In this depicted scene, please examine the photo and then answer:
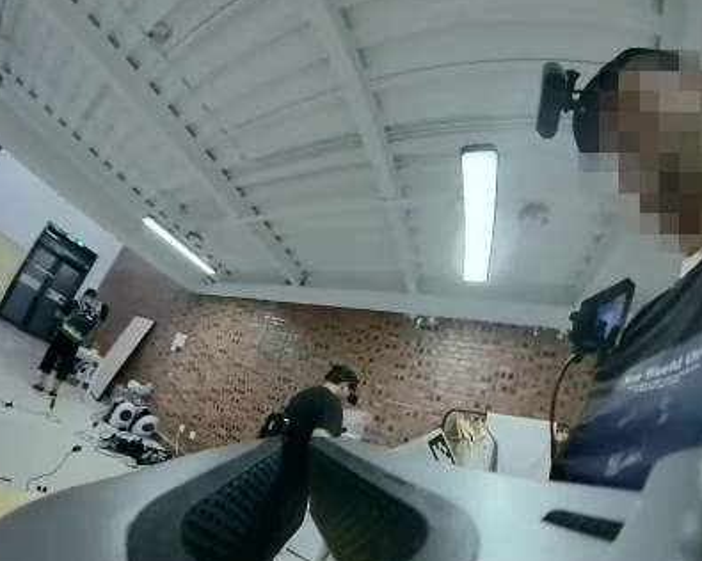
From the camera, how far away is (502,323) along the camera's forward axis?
8.612 feet

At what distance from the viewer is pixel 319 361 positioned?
2.97 m

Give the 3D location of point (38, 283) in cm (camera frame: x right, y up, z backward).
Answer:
(-872.6, 14.7, -447.5)

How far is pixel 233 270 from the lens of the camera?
4209mm

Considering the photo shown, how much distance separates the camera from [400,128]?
5.729 feet

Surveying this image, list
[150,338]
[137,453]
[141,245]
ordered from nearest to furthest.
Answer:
[137,453], [141,245], [150,338]

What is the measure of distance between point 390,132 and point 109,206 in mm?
3696

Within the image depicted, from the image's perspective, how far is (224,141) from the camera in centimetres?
201.8

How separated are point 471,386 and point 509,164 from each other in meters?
1.87

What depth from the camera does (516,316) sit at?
102.93 inches

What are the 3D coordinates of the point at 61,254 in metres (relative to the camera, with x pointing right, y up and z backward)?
(-8.400, 1.000, -5.124)

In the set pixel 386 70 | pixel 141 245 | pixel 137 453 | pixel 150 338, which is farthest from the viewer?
pixel 150 338

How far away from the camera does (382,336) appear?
2.93 meters

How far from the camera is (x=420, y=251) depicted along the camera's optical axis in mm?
2806

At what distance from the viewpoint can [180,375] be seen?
3.39 meters

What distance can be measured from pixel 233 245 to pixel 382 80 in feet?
9.39

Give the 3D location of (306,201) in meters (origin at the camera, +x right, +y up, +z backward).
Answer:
(-0.409, 0.771, -2.540)

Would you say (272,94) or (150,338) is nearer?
(272,94)

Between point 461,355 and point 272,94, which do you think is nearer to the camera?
point 272,94

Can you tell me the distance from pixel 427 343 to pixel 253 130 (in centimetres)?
253.5

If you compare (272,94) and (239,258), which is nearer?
(272,94)

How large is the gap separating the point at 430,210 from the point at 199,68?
210.7 cm

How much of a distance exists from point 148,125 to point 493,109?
2.59m
